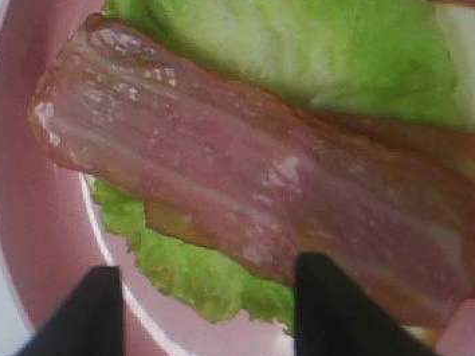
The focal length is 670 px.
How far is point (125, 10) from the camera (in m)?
0.20
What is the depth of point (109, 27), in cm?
19.8
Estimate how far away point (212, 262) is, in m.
0.20
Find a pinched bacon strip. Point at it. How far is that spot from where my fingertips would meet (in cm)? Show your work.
Where the fingertips would meet: pixel (197, 307), depth ≈ 12.0 cm
Pinched bacon strip: pixel (274, 182), depth ≈ 17.7 cm
Ahead = object depth - fingertip depth = 17.7 - 12.0 = 5.7 cm
Right of the fingertips ≈ 2.1 cm
Down from the fingertips ≈ -1.8 cm
Total distance = √(ahead² + right² + down²) = √(5.7² + 2.1² + (-1.8)²) = 6.3 cm
